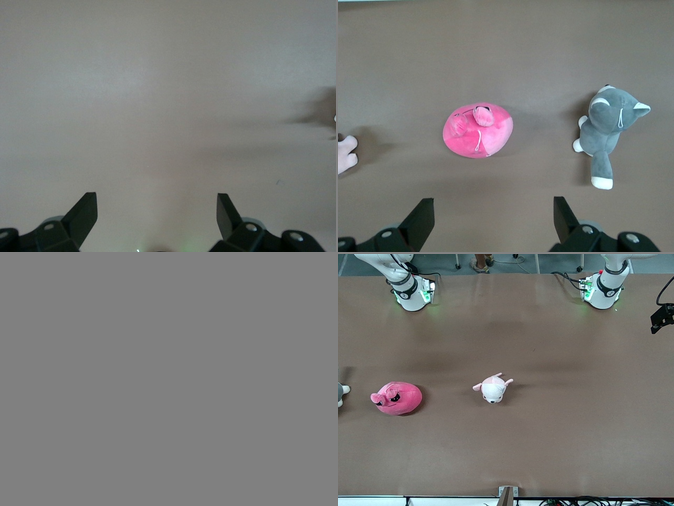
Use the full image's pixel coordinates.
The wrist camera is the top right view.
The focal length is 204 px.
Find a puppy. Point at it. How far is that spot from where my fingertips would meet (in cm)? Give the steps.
Where the fingertips would meet: pixel (494, 200), depth ≈ 16.4 cm
Puppy: pixel (346, 153), depth ≈ 59.3 cm
Forward = object depth − fingertip depth = 59.3 − 16.4 = 42.9 cm
Right of the fingertips ≈ -46.3 cm
Down from the fingertips ≈ 1.9 cm
Total distance = √(forward² + right² + down²) = √(42.9² + (-46.3)² + 1.9²) = 63.1 cm
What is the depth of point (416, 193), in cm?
63.1
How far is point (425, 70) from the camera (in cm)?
62.6
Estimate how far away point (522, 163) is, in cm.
63.0
